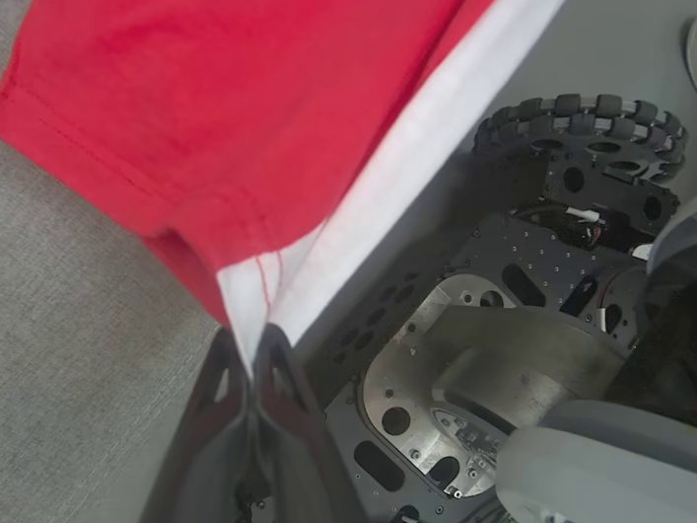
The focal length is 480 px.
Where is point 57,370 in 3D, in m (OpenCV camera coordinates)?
(-0.107, 0.040, 0.162)

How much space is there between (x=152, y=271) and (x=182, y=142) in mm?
55

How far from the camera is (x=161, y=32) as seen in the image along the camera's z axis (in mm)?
161

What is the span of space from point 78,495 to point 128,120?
140mm

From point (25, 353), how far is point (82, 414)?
0.103ft

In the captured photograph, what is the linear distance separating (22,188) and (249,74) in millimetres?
92

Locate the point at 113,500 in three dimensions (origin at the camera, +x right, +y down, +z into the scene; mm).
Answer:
(-90, 94, 169)

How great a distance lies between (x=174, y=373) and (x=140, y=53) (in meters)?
0.118

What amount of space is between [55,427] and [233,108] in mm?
133

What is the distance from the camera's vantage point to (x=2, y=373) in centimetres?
15.2

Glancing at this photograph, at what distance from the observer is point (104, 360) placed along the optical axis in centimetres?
17.0

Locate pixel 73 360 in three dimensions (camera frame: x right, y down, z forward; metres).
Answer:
(-0.102, 0.037, 0.164)

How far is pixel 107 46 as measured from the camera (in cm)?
15.6

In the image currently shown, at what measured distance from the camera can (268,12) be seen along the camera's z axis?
170 millimetres

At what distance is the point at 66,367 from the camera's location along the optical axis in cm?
16.3

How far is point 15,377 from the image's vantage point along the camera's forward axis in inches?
6.07

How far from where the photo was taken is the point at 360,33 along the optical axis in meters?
0.171

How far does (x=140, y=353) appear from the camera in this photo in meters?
0.176
